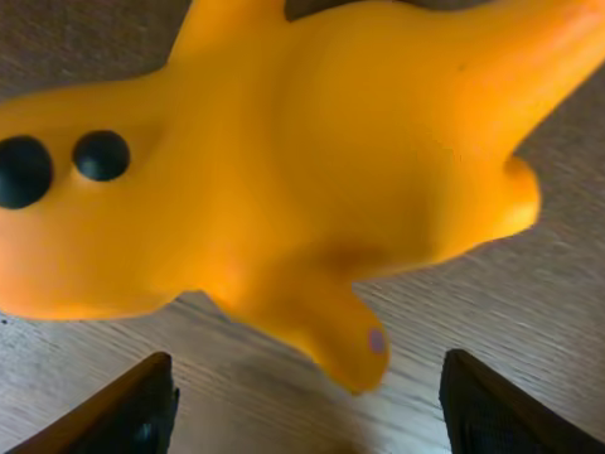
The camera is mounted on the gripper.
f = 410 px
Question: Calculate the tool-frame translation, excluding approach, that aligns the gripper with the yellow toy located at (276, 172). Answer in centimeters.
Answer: 0.7 cm left, 4.5 cm up

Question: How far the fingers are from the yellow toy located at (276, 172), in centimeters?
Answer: Roughly 4.7 cm

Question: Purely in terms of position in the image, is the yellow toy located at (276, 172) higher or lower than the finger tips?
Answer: Higher

